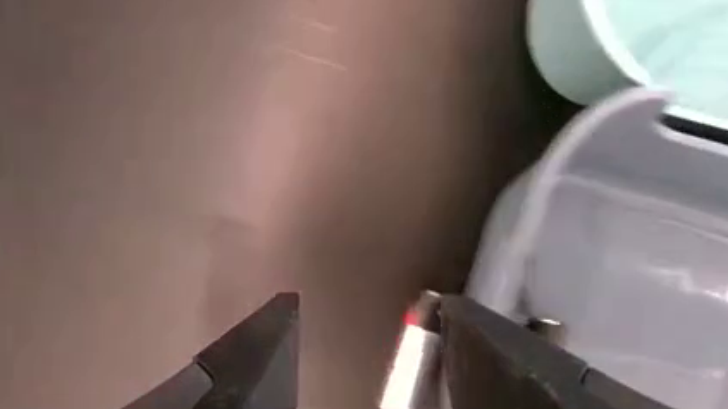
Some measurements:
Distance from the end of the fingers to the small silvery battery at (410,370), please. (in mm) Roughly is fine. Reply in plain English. 125 millimetres from the fingertips.
